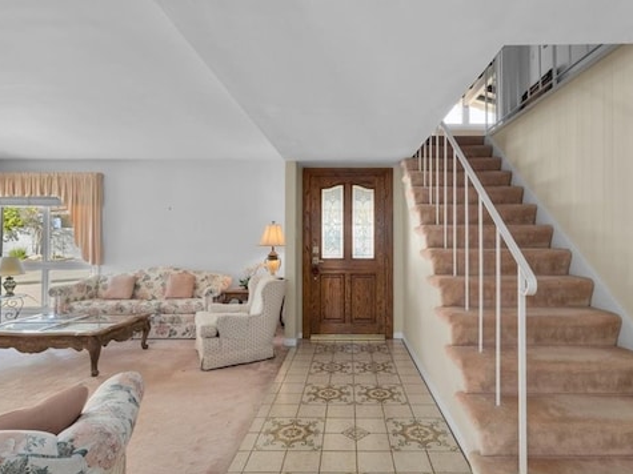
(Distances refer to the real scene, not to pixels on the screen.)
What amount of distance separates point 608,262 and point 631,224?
1.17ft

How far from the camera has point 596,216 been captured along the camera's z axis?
103 inches

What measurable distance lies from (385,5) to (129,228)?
5864 mm

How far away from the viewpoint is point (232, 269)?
6.17 metres

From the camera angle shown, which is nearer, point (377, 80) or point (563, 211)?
point (377, 80)

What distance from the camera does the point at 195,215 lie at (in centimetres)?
627

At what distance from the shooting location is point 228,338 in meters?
4.05

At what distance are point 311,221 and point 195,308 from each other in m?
1.91

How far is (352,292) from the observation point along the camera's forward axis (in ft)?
16.6

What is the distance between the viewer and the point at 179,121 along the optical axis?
4.42 meters

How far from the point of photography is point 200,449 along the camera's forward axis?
250 centimetres

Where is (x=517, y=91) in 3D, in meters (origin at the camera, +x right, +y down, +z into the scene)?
(2.10, -1.51, 3.91)

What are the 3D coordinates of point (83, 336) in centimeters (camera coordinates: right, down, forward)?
(-219, 94, 386)

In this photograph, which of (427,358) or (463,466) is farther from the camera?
(427,358)

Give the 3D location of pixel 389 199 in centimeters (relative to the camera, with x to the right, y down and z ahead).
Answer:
(97, -49, 502)

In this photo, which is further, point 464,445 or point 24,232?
point 24,232

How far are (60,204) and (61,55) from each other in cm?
426

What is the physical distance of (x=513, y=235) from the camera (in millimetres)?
3097

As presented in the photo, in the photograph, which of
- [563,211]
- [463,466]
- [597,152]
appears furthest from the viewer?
[563,211]

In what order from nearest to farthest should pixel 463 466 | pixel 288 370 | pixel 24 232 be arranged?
pixel 463 466 < pixel 288 370 < pixel 24 232

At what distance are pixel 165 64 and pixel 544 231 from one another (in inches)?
129

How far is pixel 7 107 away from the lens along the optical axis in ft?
13.3

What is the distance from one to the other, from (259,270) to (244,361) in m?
2.04
